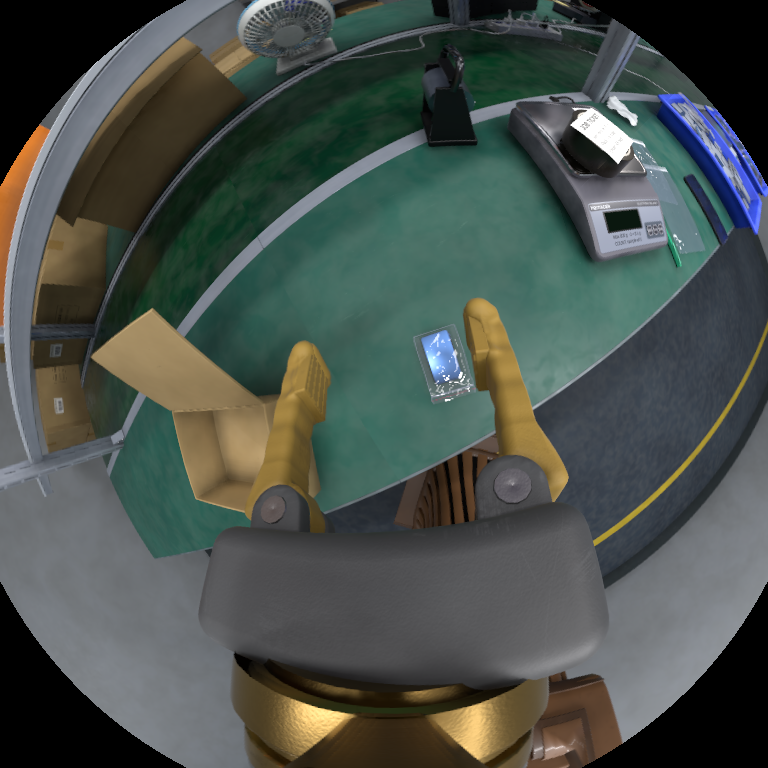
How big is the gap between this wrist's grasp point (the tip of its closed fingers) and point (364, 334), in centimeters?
19.4

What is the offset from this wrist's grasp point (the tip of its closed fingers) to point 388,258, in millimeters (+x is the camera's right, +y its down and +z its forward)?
(2, -138, 170)

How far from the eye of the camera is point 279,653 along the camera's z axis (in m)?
0.026

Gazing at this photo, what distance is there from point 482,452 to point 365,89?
1.054 m

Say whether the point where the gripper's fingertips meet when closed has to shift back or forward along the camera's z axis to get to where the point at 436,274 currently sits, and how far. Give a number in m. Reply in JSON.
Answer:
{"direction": "forward", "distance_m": 0.161}

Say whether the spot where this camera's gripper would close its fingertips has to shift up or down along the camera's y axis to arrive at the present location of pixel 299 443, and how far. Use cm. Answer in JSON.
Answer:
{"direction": "down", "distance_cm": 4.4}

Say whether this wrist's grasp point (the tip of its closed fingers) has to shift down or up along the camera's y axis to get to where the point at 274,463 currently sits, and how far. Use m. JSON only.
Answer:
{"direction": "down", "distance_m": 0.049}

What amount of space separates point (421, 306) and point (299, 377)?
22.6 cm

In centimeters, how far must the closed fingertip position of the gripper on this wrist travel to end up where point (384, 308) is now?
19.2

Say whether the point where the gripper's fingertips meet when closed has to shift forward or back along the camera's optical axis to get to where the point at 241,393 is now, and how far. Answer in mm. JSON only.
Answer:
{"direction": "forward", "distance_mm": 102}

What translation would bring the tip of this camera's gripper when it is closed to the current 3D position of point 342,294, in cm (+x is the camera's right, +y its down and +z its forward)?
(-5.8, -9.5, 18.7)

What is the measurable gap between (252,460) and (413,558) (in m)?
0.419

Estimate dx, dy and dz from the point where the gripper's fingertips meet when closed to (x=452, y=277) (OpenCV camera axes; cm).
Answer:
(7.9, -10.8, 15.7)

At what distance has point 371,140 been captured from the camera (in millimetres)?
287

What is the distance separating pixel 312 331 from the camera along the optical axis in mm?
335

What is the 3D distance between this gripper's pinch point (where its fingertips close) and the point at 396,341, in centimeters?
18.3

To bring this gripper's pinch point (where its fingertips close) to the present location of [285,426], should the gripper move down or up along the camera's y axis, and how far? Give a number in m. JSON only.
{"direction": "down", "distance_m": 0.038}

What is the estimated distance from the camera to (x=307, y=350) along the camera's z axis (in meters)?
0.128

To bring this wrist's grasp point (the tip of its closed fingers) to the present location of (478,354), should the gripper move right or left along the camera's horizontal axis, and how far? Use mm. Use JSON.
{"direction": "right", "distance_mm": 32}

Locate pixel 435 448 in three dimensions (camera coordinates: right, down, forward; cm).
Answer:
(6.5, 8.2, 32.0)
